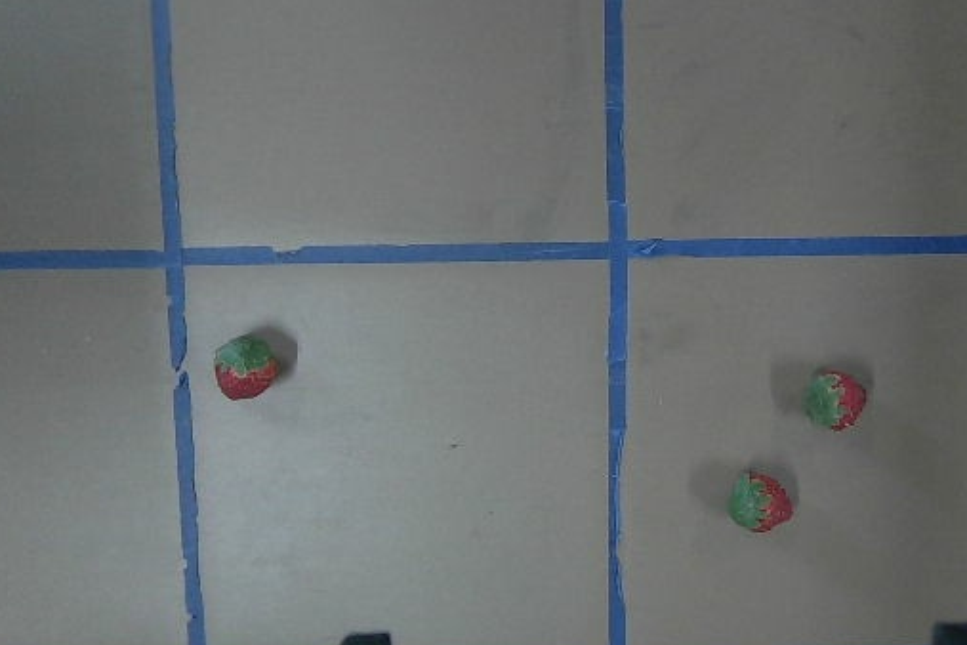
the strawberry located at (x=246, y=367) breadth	3.1 centimeters.
